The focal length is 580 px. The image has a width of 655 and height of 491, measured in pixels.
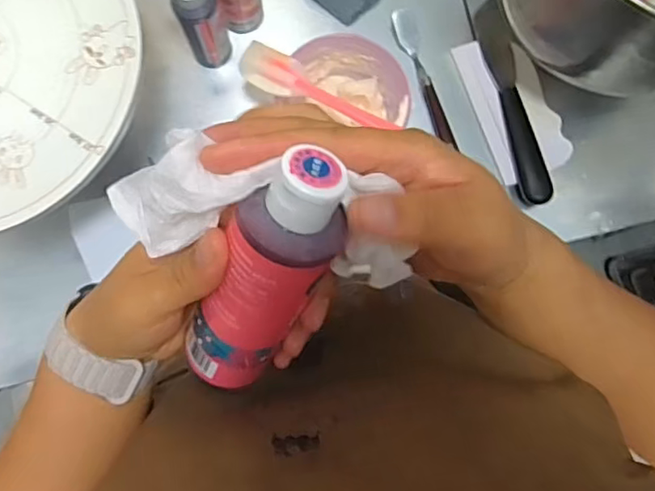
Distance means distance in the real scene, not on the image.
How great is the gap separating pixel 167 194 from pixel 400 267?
106 mm

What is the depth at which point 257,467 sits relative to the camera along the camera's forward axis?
0.788ft

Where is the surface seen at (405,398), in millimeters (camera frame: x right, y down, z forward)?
(34, 66, 268)

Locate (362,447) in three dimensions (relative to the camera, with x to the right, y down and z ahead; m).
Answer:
(0.013, 0.078, 0.239)

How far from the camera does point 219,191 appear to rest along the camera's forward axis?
21.8cm

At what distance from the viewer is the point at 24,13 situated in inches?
17.43

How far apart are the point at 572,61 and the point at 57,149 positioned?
43.8 centimetres

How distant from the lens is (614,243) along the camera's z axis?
1489 mm

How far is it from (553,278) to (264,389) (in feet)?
0.497

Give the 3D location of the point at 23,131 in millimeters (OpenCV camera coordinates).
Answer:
(-238, -90, 434)

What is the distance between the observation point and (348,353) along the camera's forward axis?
311 millimetres

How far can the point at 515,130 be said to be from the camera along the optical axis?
0.584 m

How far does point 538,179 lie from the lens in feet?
1.887

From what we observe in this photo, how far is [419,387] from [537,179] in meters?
0.363

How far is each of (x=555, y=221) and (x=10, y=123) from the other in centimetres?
148.9

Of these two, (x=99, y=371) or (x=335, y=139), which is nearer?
(x=335, y=139)

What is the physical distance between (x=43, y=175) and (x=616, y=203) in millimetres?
1421

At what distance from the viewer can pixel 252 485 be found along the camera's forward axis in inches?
9.18

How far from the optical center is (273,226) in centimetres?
21.9
